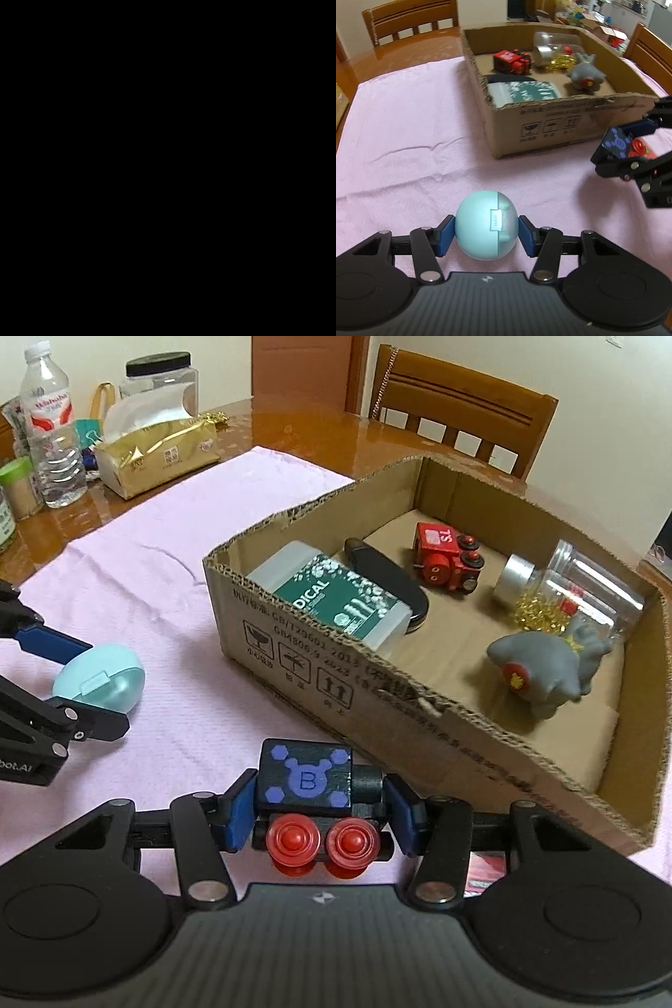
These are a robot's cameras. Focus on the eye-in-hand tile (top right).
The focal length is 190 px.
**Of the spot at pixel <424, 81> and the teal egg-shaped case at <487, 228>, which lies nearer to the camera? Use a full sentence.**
Between the spot at pixel <424, 81> and the teal egg-shaped case at <487, 228>, the one that comes first in depth is the teal egg-shaped case at <487, 228>.

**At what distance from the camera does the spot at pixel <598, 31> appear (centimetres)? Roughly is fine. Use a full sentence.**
The estimated depth of the spot at pixel <598, 31> from the camera is 218 cm.

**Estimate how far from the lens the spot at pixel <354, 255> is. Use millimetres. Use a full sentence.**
From the lens, the spot at pixel <354, 255> is about 56 mm away.

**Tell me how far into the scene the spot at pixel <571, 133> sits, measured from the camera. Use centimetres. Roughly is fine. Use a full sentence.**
The spot at pixel <571, 133> appears at a camera distance of 21 cm.

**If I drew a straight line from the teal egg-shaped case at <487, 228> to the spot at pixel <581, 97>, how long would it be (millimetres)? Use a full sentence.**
A straight line from the teal egg-shaped case at <487, 228> to the spot at pixel <581, 97> would be 146 mm long.

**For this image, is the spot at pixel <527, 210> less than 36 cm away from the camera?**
Yep

